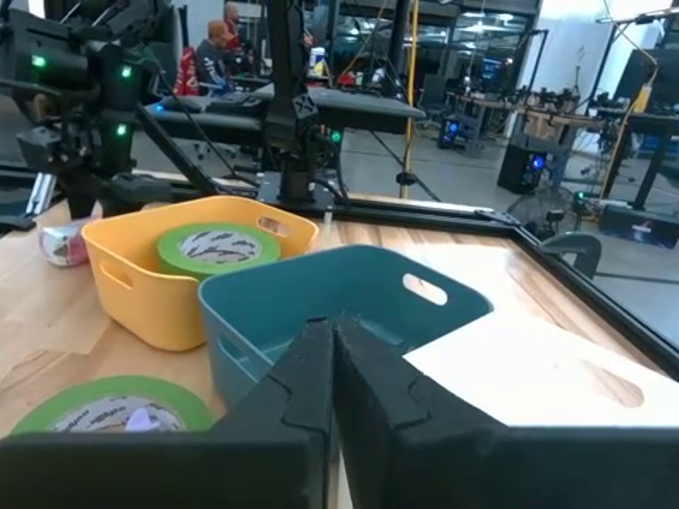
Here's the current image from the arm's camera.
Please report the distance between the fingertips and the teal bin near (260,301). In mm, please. 261 mm.
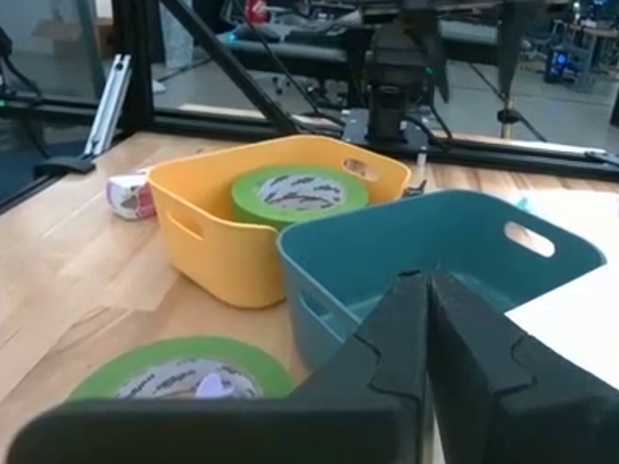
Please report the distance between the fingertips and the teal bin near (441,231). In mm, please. 332 mm.
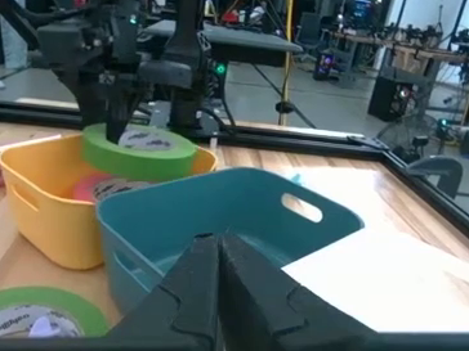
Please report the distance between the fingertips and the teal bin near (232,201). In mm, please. 333 mm.
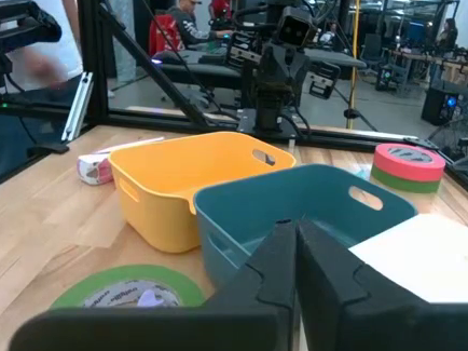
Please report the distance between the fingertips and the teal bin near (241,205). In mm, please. 271 mm.
